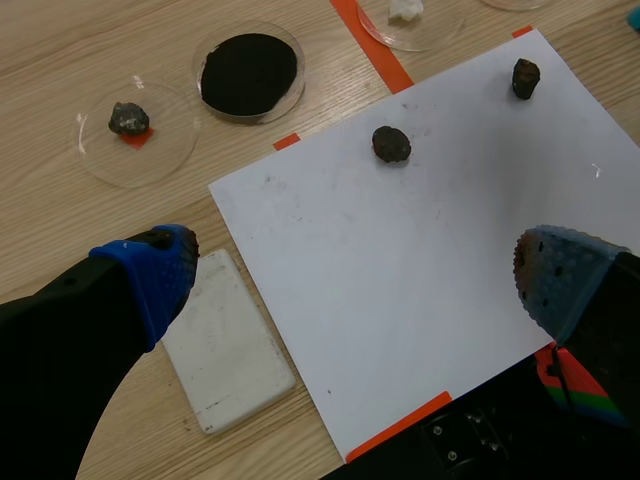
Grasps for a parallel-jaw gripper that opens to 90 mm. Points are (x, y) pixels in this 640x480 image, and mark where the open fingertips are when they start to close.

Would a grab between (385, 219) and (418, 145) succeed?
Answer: No

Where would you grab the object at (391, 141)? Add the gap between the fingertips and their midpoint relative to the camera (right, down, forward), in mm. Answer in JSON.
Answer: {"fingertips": [[383, 173], [398, 123]], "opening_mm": 44, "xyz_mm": [50, -73, 290]}

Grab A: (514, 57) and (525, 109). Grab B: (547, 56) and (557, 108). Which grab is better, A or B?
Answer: A

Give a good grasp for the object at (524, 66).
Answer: [[496, 84], [544, 80]]

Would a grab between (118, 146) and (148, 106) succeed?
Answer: Yes

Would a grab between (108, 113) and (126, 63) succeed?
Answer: No

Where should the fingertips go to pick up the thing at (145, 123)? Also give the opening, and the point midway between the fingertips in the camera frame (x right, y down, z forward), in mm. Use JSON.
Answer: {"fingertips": [[105, 145], [159, 108]], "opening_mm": 49, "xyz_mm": [-145, -91, 297]}

